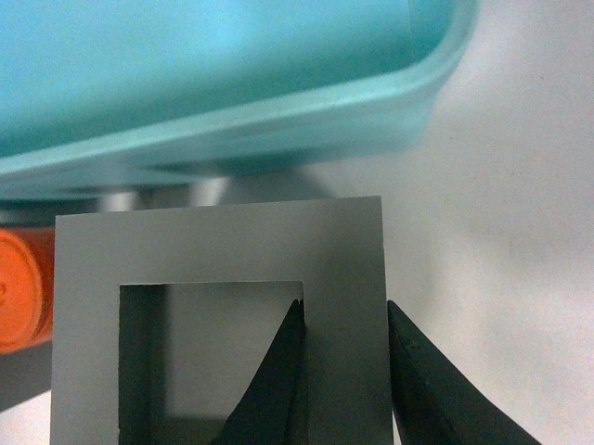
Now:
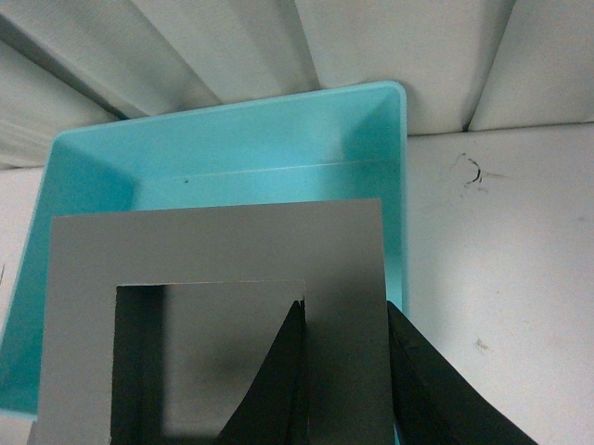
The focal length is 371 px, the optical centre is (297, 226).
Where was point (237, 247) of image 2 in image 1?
moved
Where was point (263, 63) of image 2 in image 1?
out of view
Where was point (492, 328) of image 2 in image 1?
out of view
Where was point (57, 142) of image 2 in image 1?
out of view
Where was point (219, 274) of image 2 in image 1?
moved
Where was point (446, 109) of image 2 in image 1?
out of view
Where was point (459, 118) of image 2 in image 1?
out of view
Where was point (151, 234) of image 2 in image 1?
moved
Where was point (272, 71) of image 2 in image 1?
out of view
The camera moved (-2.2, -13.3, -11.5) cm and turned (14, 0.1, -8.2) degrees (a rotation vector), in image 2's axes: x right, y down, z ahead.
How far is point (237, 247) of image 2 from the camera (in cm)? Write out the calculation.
Same point in image 1: it moved, so can't triangulate
Depth by eye ≈ 9.1 cm
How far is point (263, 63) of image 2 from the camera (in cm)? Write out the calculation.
Same point in image 1: out of view, so can't triangulate
Depth by eye ≈ 24.4 cm
